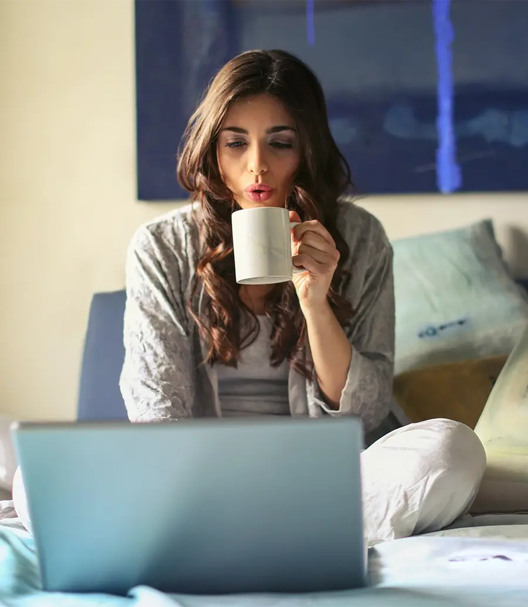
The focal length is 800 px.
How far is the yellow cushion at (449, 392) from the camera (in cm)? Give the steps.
Edge pixels: (393, 381), (502, 368)
True span ≈ 23.1 cm
Apparent span = √((502 - 393)² + (381 - 368)²) = 110 px
Depth = focal length × true span / apparent span = 800 × 23.1 / 110 = 168.0 cm
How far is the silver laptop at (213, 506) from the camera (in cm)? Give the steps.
Edge pixels: (28, 510), (361, 504)
True span ≈ 29.0 cm
Apparent span = √((361 - 28)² + (510 - 504)²) = 333 px
Depth = focal length × true span / apparent span = 800 × 29.0 / 333 = 69.7 cm
